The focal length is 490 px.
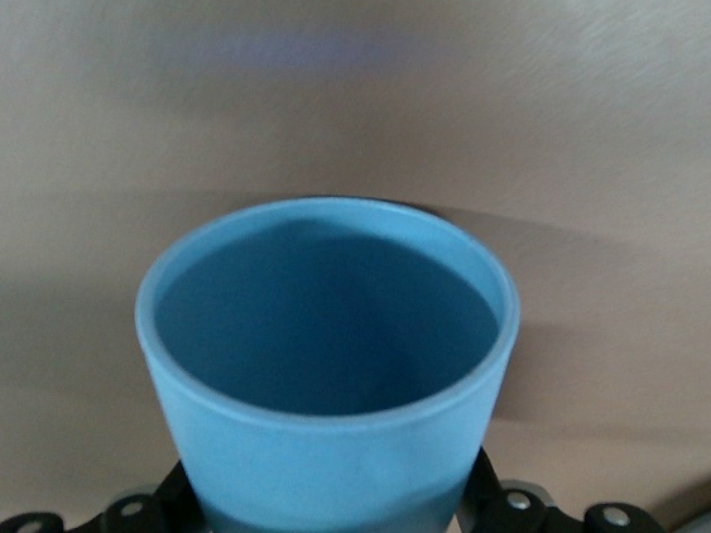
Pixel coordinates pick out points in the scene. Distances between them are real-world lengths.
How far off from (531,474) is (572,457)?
0.016m

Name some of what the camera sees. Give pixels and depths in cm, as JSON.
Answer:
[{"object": "cup", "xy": [331, 380], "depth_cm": 15.4}]

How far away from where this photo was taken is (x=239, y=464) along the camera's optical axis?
8.5cm

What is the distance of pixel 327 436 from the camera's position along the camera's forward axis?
3.01 inches

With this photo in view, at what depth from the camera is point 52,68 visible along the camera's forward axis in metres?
0.124

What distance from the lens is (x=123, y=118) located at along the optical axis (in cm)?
12.7

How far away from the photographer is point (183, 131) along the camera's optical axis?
127 mm

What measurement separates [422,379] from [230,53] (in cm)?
10.0

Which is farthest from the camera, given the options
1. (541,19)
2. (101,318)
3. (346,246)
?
(101,318)

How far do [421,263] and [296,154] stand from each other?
0.043 meters

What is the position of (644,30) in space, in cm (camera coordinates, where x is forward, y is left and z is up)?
(10.5, -6.4, 5.2)

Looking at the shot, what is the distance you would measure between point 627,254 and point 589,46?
0.055 m

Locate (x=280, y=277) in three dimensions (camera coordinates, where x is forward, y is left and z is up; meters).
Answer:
(0.130, 0.020, -0.003)

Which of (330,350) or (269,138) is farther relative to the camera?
(330,350)

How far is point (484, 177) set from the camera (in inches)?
4.86

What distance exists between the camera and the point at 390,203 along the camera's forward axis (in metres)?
0.129

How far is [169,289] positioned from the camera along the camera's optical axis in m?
0.105

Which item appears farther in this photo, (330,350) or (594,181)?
(330,350)
